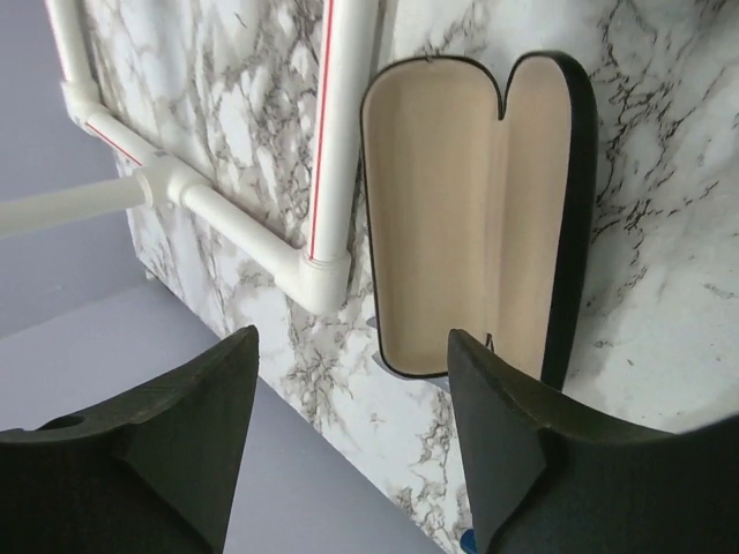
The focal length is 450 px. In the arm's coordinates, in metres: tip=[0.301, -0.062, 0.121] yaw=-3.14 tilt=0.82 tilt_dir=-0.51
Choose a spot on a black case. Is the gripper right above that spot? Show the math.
Black case: pixel (462, 208)
Spot straight below the gripper: (504, 246)
Gap right in the image: about -0.024 m
Gap up in the image: about 0.014 m
Image right, in the arm's axes = (cos(yaw), sin(yaw)) = (cos(-3.14), sin(-3.14)) = (-1.000, -0.002)
Image up, in the arm's axes = (-sin(yaw), cos(yaw)) = (0.002, -1.000)
Move = gap right * image right + gap up * image up = -0.024 * (-1.000, -0.002) + 0.014 * (0.002, -1.000) = (0.024, -0.014) m
Goal = tip + move = (0.301, -0.062) + (0.024, -0.014) = (0.325, -0.076) m
Length of the move = sqrt(0.024^2 + (-0.014)^2) = 0.028 m
Lined up (within 0.02 m)? 0.028 >= 0.02, so no
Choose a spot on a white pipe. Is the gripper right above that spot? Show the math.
White pipe: pixel (331, 115)
Spot straight below the gripper: (504, 246)
Gap right in the image: about -0.093 m
Gap up in the image: about 0.052 m
Image right, in the arm's axes = (cos(yaw), sin(yaw)) = (cos(-3.14), sin(-3.14)) = (-1.000, -0.002)
Image up, in the arm's axes = (-sin(yaw), cos(yaw)) = (0.002, -1.000)
Move = gap right * image right + gap up * image up = -0.093 * (-1.000, -0.002) + 0.052 * (0.002, -1.000) = (0.093, -0.052) m
Goal = tip + move = (0.301, -0.062) + (0.093, -0.052) = (0.394, -0.114) m
Length of the move = sqrt(0.093^2 + (-0.052)^2) = 0.107 m
Lined up (within 0.02 m)? 0.107 >= 0.02, so no
